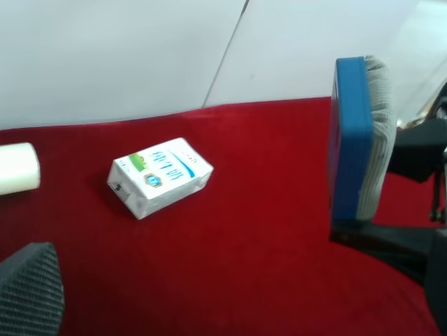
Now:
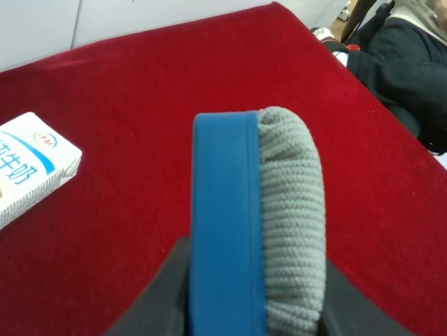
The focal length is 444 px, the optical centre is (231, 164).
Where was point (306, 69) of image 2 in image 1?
hidden
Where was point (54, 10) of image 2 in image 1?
[200, 77]
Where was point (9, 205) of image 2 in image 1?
[166, 192]
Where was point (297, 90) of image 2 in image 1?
hidden
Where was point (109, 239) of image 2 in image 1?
[223, 235]
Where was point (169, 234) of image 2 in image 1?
[267, 242]
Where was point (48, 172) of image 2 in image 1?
[191, 177]
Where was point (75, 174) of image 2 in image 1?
[202, 187]
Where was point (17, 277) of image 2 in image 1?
[161, 245]
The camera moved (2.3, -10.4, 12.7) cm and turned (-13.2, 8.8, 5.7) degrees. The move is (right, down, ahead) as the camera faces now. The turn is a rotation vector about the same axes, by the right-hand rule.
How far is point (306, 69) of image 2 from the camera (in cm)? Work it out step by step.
In image 1: hidden, so can't triangulate
Depth ≈ 74.1 cm
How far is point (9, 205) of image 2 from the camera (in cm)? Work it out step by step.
In image 1: (166, 192)
Lens distortion: small
Without the rotation = (166, 192) rotated by (13.2, -8.8, -5.7) degrees = (91, 98)
Shift in y = 98 − 205 = -107 px
Pixels from centre = 98 − 164 = -66 px
Depth = (focal length × move down − pixels from centre × move ahead) / shift = (444 × (-10.4) − (-66) × 12.7) / (-107) = (-4617.6 − (-838.2)) / (-107) = -3779.4 / (-107) = 35.3 cm
